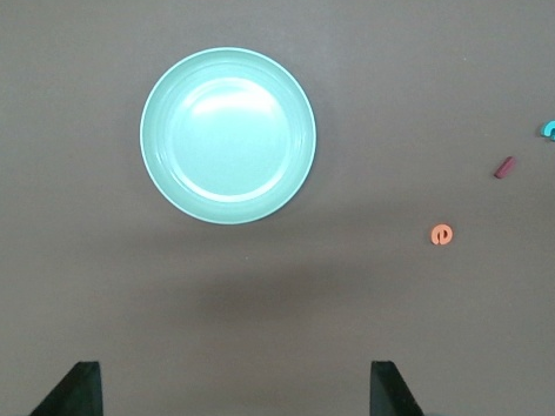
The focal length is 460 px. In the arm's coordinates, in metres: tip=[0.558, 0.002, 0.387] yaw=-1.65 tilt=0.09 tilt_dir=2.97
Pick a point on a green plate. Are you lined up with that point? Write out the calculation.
Green plate: pixel (227, 129)
Spot straight below the gripper: (259, 195)
Gap right in the picture ≈ -0.036 m
Gap up in the picture ≈ 0.076 m
Picture right, in the arm's axes = (cos(yaw), sin(yaw)) = (cos(-1.65), sin(-1.65)) = (-0.079, -0.997)
Picture up, in the arm's axes = (-sin(yaw), cos(yaw)) = (0.997, -0.079)
Move = gap right * picture right + gap up * picture up = -0.036 * (-0.079, -0.997) + 0.076 * (0.997, -0.079) = (0.079, 0.030) m
Goal = tip + move = (0.558, 0.002) + (0.079, 0.030) = (0.637, 0.032) m
Length of the move = sqrt(0.079^2 + 0.030^2) = 0.085 m
Lined up (within 0.02 m)? 0.085 >= 0.02, so no
